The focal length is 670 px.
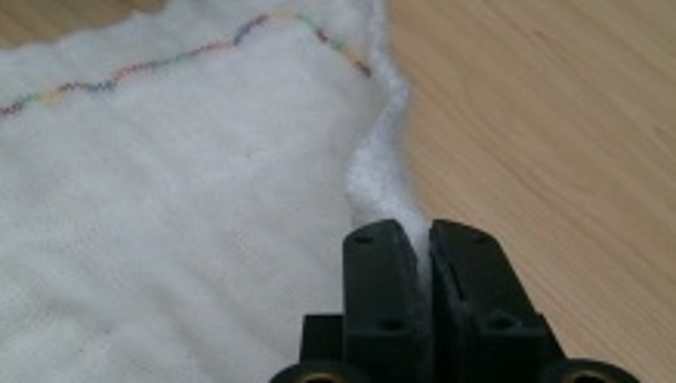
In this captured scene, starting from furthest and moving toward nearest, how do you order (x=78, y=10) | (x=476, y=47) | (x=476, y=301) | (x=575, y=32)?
(x=575, y=32)
(x=476, y=47)
(x=78, y=10)
(x=476, y=301)

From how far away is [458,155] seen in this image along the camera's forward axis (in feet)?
0.894

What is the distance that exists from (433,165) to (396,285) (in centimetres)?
18.5

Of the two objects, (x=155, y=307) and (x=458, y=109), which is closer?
(x=155, y=307)

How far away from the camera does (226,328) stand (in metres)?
0.204

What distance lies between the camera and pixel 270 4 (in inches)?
12.18

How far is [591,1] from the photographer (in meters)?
0.363

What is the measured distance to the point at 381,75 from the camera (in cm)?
27.8

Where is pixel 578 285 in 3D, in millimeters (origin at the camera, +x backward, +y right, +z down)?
(-242, 89, 35)

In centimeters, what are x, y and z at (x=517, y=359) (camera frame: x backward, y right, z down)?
(-7.5, 2.0, 1.9)

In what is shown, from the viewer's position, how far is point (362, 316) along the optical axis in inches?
3.10

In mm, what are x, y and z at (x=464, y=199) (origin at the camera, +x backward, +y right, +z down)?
(-259, 49, 3)

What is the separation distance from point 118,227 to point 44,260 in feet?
0.080

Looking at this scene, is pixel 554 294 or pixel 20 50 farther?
pixel 20 50

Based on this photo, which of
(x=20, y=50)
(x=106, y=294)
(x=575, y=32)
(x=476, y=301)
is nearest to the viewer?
(x=476, y=301)

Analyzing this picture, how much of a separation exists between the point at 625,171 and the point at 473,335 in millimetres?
237

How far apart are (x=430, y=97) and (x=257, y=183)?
0.303 feet

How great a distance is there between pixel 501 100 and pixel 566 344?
0.390 ft

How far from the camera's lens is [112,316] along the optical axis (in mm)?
199

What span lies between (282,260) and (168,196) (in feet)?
0.148

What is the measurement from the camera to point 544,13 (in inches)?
13.70

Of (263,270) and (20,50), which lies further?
(20,50)

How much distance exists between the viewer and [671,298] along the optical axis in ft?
0.808
